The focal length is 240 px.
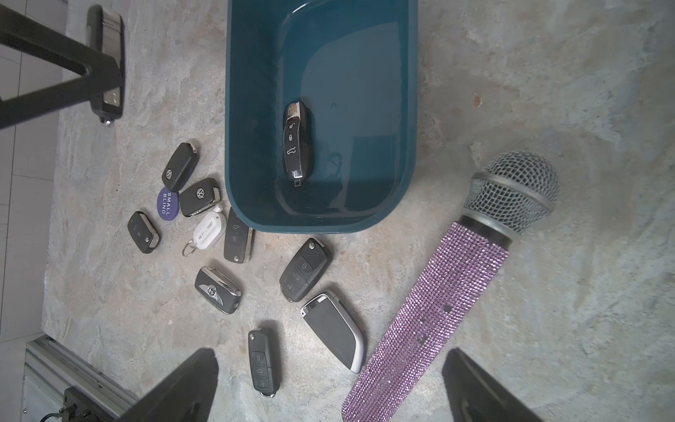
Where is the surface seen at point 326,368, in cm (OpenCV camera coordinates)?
(-0.2, 14.6, 25.1)

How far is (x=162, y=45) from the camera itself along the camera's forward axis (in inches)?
14.87

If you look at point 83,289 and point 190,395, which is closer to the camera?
point 190,395

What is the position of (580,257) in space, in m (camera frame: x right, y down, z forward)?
(0.182, 0.025, 0.170)

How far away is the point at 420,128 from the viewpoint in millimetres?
215

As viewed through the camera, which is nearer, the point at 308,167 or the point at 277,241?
the point at 308,167

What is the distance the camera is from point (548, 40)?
0.590 feet

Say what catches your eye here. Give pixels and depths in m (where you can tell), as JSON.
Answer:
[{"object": "held key", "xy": [112, 35]}, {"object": "purple rhinestone microphone", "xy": [438, 292], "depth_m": 0.171}, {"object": "silver-trimmed fob", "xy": [297, 144], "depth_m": 0.248}, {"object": "box wall", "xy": [233, 110], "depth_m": 0.233}]

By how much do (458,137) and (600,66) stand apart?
0.096 m

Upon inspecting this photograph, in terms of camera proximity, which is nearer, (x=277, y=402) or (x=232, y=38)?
(x=232, y=38)

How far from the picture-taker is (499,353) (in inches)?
7.43

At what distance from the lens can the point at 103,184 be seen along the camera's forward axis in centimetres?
43.9

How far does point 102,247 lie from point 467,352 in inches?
23.16

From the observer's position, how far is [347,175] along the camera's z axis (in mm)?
243

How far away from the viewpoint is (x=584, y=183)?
0.558 feet

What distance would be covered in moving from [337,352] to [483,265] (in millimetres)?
154

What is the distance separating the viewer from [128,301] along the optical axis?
1.303ft

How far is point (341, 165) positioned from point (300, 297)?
0.449ft
